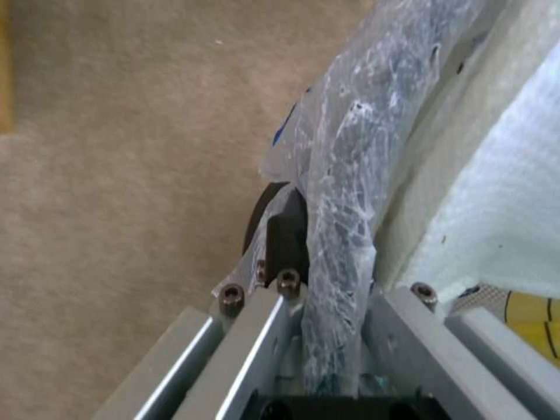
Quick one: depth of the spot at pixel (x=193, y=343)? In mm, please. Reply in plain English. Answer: The z-distance from the camera to the spot at pixel (x=193, y=343) is 77 mm.
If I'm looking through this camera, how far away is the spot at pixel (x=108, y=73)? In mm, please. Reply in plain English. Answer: The depth of the spot at pixel (x=108, y=73) is 433 mm.
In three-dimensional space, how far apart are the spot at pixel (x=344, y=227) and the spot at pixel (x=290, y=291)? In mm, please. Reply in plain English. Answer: The real-world distance between the spot at pixel (x=344, y=227) and the spot at pixel (x=290, y=291) is approximately 25 mm.
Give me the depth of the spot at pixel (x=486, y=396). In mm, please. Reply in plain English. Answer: The distance between the lens and the spot at pixel (x=486, y=396) is 62 mm.
